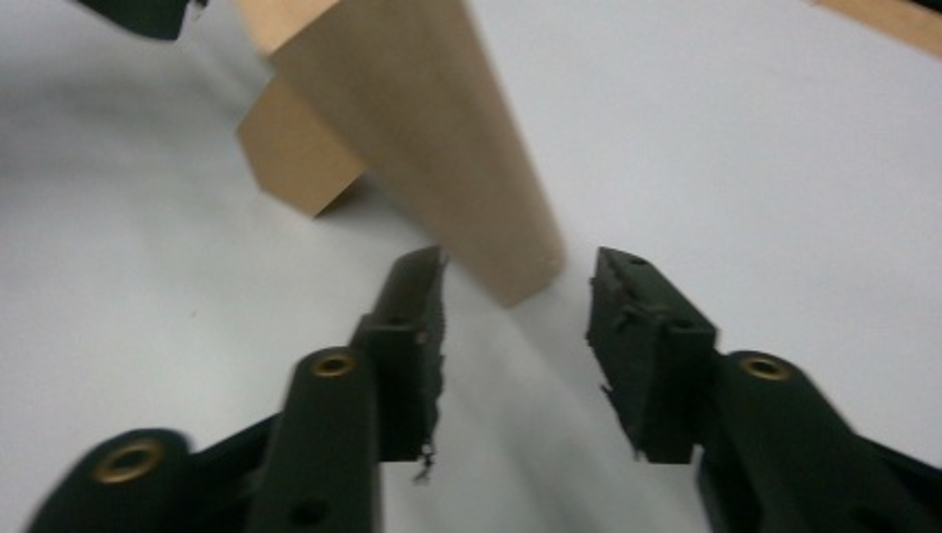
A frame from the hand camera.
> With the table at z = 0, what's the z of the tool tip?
approx. 0.050 meters
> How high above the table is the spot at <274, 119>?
approx. 0.035 meters
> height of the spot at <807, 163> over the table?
approx. 0.000 meters
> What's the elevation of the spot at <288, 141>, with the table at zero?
approx. 0.030 meters
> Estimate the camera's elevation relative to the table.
approx. 0.147 meters
